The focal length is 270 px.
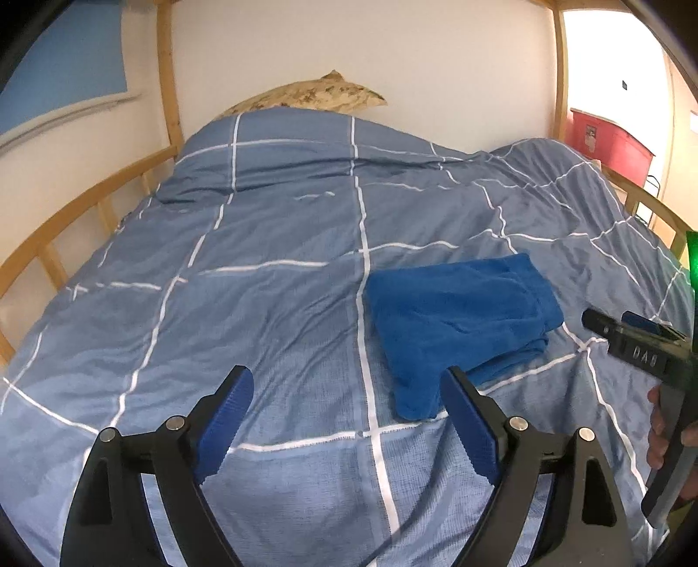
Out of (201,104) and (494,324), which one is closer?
(494,324)

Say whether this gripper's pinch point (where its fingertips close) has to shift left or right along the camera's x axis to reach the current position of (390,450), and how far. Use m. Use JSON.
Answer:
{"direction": "right", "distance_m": 0.040}

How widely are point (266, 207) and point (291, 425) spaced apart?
0.48m

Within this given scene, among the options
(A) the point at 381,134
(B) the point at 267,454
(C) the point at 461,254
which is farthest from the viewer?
(A) the point at 381,134

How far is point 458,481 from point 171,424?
0.22 m

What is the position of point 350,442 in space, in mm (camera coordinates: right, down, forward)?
(4, 133, 220)

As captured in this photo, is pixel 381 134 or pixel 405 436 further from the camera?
pixel 381 134

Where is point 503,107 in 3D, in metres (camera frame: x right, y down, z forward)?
(0.730, -0.875, 0.849)

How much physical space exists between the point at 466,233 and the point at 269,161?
529 millimetres

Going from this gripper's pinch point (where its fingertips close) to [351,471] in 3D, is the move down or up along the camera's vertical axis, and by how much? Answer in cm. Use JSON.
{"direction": "down", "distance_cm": 11.7}

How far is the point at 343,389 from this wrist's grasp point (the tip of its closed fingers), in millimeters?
152

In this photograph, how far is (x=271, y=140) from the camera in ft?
2.03

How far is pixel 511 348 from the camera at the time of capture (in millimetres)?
243

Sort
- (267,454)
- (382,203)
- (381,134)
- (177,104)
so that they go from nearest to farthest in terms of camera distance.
(267,454)
(382,203)
(381,134)
(177,104)

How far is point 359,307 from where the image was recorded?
361mm

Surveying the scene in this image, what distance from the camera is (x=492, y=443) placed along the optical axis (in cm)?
6.2

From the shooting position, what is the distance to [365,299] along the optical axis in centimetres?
36.9

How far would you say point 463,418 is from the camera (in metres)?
0.08

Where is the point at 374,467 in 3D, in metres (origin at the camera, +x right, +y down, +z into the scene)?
(0.025, 0.149, 0.200)

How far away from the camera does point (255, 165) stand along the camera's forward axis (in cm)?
63.6

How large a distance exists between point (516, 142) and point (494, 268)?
3.415 feet

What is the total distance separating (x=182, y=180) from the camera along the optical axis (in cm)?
62.8

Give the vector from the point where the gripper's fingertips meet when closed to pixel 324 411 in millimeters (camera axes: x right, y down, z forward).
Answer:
(-21, 78, 118)

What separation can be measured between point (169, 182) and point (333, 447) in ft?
2.78

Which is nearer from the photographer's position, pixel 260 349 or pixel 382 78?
pixel 260 349

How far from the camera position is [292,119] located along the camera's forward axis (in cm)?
62.4

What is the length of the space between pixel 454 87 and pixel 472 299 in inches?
43.63
